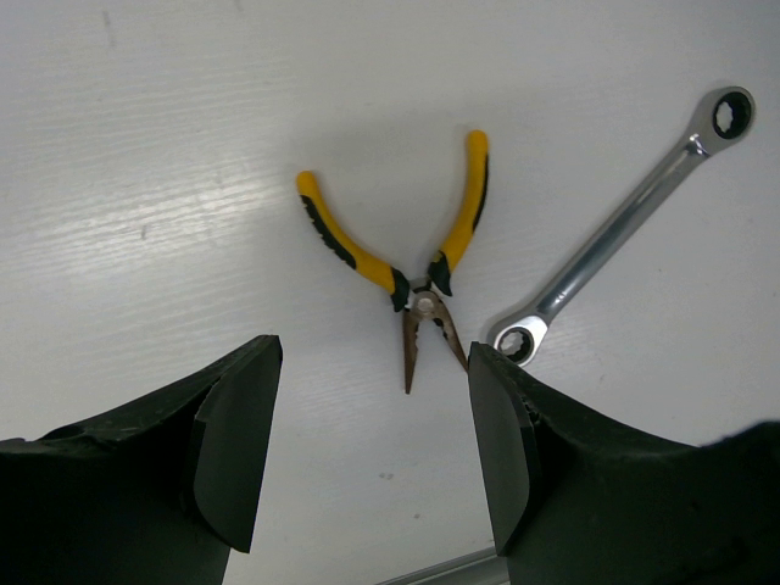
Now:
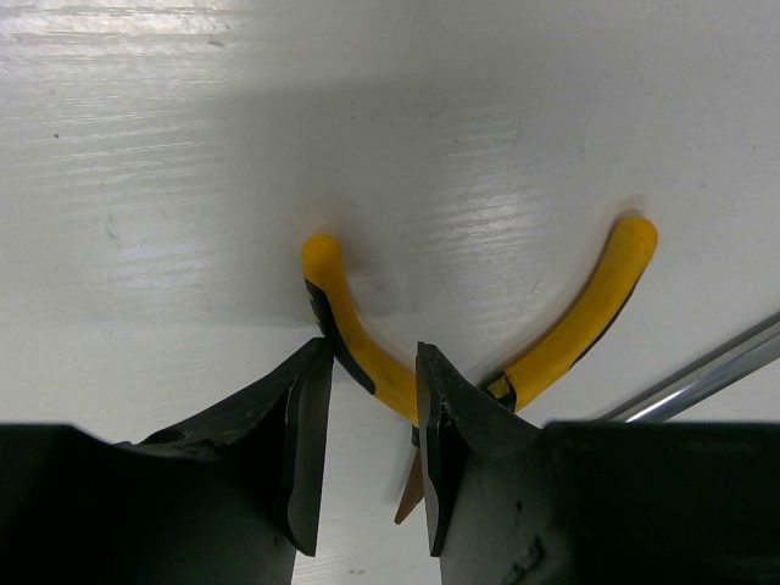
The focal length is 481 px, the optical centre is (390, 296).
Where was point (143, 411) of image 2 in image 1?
[230, 300]
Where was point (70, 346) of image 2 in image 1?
[193, 251]
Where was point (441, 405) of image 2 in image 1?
on the gripper
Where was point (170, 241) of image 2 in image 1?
[248, 180]
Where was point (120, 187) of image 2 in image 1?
[226, 151]
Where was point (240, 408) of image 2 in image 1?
on the gripper
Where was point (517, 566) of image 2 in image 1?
on the gripper
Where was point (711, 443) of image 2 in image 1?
on the gripper
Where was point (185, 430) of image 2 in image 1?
on the gripper
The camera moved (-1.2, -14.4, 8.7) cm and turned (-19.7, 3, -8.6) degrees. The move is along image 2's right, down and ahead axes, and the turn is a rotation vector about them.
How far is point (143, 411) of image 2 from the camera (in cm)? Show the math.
Same point in image 1: (230, 300)
Lens distortion: small
With the camera's turn undone = (230, 300) rotated by (19.7, -3, 8.6) degrees = (204, 98)
Disparity in y = 98 − 411 = -313 px
Pixels from centre = 98 − 296 = -198 px
Depth = (focal length × move down − pixels from centre × move ahead) ÷ disparity = (481 × (-14.4) − (-198) × 8.7) ÷ (-313) = (-6926.4 − (-1722.6)) ÷ (-313) = -5203.8 ÷ (-313) = 16.6 cm
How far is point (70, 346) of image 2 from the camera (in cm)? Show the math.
Same point in image 1: (193, 251)
Lens distortion: small
With the camera's turn undone = (193, 251) rotated by (19.7, -3, 8.6) degrees = (162, 31)
Disparity in y = 31 − 346 = -315 px
Pixels from centre = 31 − 296 = -265 px
Depth = (focal length × move down − pixels from centre × move ahead) ÷ disparity = (481 × (-14.4) − (-265) × 8.7) ÷ (-315) = (-6926.4 − (-2305.5)) ÷ (-315) = -4620.9 ÷ (-315) = 14.7 cm
